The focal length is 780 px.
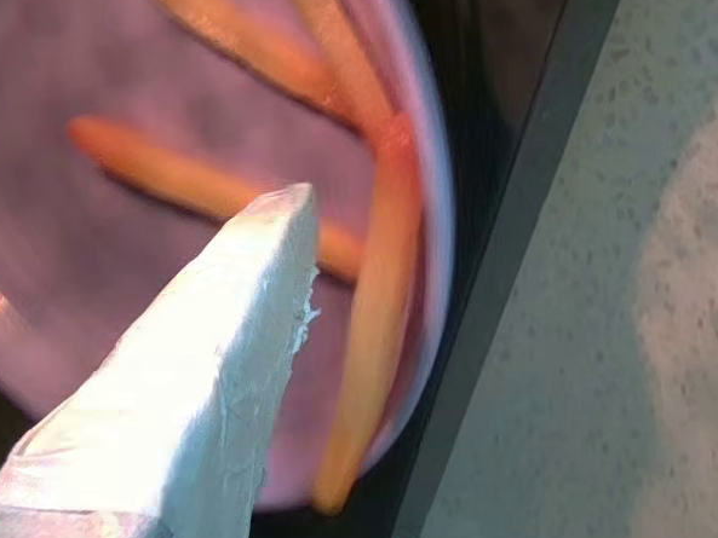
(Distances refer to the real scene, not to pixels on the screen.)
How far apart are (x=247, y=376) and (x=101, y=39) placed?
136 millimetres

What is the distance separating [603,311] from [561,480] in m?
0.07

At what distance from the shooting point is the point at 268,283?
10.3 cm

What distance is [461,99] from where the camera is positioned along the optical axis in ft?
0.54

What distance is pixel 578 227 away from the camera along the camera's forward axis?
8.91 inches

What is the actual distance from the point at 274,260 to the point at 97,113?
12.7 centimetres

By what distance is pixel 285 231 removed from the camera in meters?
0.11

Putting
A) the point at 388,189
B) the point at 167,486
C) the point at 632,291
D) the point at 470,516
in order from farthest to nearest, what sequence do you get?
the point at 470,516
the point at 632,291
the point at 388,189
the point at 167,486

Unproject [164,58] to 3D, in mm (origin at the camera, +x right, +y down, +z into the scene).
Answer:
(-44, -49, 193)

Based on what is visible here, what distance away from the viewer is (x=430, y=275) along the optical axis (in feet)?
0.50

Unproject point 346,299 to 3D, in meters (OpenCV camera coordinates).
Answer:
(-0.002, 0.007, 0.186)

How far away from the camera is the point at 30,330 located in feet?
0.83

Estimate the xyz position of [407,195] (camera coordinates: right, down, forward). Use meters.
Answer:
(0.010, -0.014, 0.149)

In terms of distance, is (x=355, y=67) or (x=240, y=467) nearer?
(x=240, y=467)

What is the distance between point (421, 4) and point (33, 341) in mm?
162

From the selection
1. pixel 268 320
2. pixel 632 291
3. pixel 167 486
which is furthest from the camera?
pixel 632 291

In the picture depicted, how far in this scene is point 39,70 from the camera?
0.722ft

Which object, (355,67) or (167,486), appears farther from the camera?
(355,67)

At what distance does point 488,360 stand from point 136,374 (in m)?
0.19

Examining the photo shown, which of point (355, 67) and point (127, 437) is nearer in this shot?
point (127, 437)

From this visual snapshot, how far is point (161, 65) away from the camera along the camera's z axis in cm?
19.5

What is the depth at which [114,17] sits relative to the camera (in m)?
0.20
